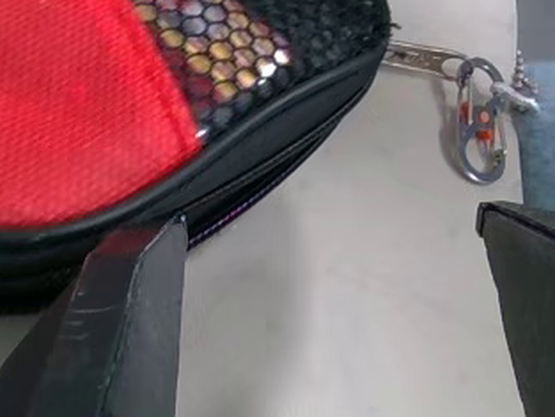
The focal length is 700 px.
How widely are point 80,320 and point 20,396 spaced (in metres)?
0.011

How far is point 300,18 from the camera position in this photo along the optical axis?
13.7 cm

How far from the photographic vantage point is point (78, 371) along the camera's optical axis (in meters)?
0.067

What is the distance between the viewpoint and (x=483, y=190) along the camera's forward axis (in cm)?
17.8

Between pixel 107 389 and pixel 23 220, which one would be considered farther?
pixel 23 220

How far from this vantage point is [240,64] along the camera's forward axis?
0.126m

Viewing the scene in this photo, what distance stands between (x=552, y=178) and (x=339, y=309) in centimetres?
6.6

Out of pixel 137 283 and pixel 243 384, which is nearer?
pixel 137 283

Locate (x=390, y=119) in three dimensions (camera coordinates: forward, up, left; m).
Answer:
(0.176, 0.023, -0.029)

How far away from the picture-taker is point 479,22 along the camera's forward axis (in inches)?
7.80

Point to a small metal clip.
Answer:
(474, 121)

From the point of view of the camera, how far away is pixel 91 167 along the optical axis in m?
0.107

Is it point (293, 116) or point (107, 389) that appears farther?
point (293, 116)

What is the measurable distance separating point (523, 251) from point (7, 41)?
8.5 centimetres

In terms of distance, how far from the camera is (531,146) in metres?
0.173

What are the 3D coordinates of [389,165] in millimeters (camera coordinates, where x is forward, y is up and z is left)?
(169, 10, -27)

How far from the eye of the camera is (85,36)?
0.378 feet
